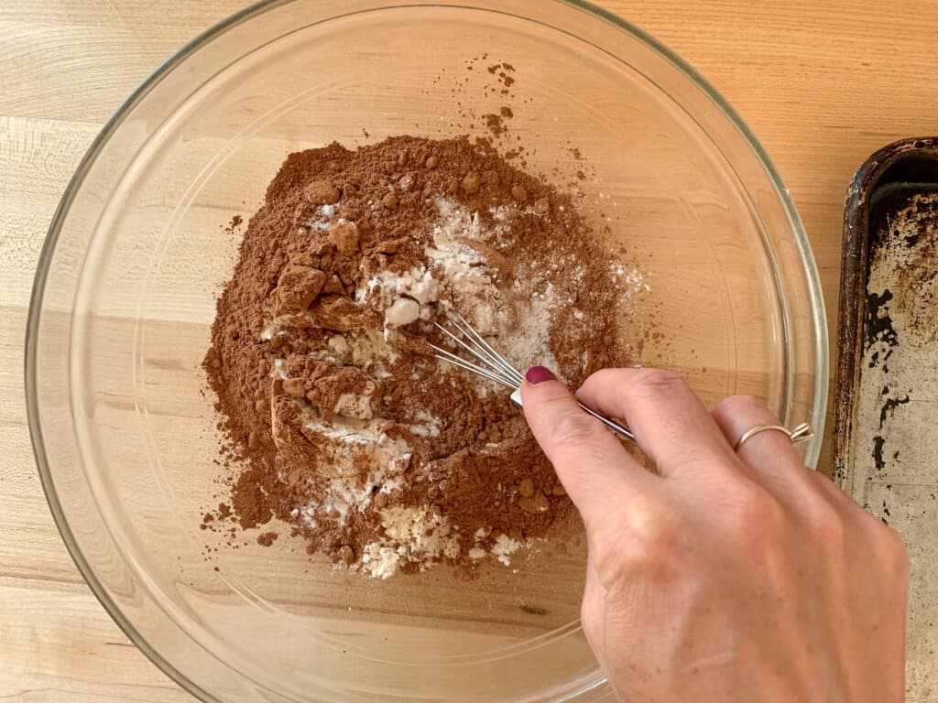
Quick one: depth of the metal whisk, in millimeters?
257
length the gold ring please
In millimeters, please.
21
Camera distance of the gold ring, in millimeters?
216
